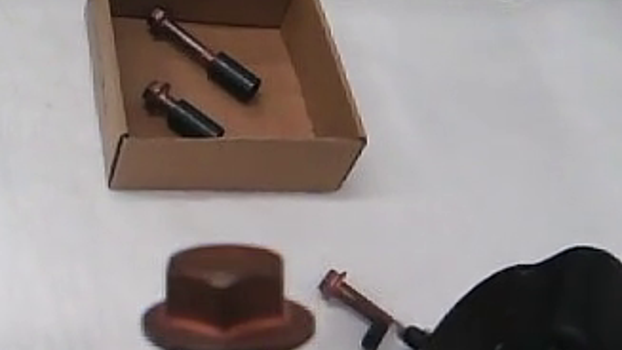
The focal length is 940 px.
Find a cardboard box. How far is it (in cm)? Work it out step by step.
Location: (303, 97)
Edge pixels: (93, 73), (344, 76)
Apparent span = sqrt((344 - 93)^2 + (76 - 73)^2) = 251 px
Actual span ≈ 15.9 cm
Distance = focal length * actual span / apparent span = 940 * 15.9 / 251 = 59.5 cm
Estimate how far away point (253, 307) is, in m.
0.10
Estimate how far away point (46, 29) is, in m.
0.62
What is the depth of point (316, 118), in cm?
62.0
